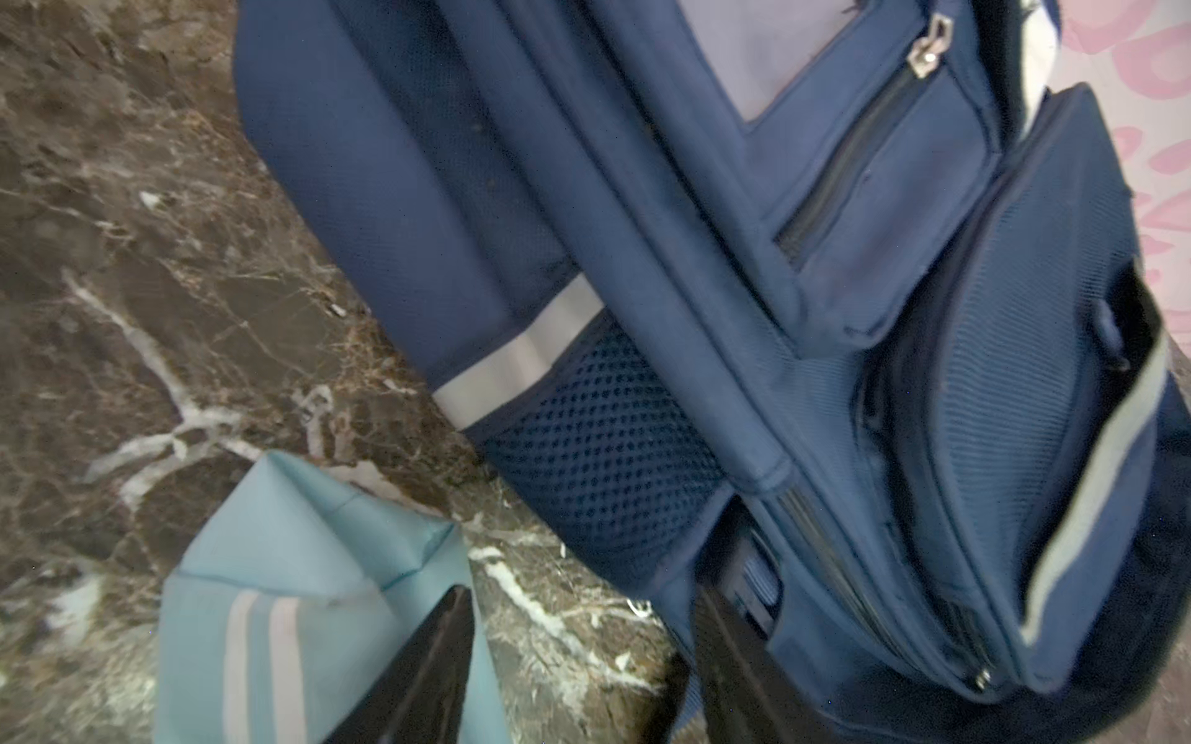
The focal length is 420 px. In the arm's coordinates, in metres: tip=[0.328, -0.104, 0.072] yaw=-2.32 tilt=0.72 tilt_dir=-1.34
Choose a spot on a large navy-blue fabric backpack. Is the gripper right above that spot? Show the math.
Large navy-blue fabric backpack: at (738, 249)
Going straight down, the gripper lands at: (508, 540)
Offset right in the image ≈ 0.027 m
Offset up in the image ≈ 0.075 m
Image right, in the arm's axes = (cos(yaw), sin(yaw)) = (cos(-2.32), sin(-2.32)) = (-0.681, -0.732)
Image up, in the arm's axes = (-sin(yaw), cos(yaw)) = (0.732, -0.681)
Move = offset right × image right + offset up × image up = 0.027 × (-0.681, -0.732) + 0.075 × (0.732, -0.681) = (0.037, -0.071) m
Goal = tip + move = (0.328, -0.104) + (0.037, -0.071) = (0.365, -0.175) m
Distance to move = √(0.037² + (-0.071)²) = 0.080 m
Lined up (within 0.02 m)? 0.080 ≥ 0.02, so no
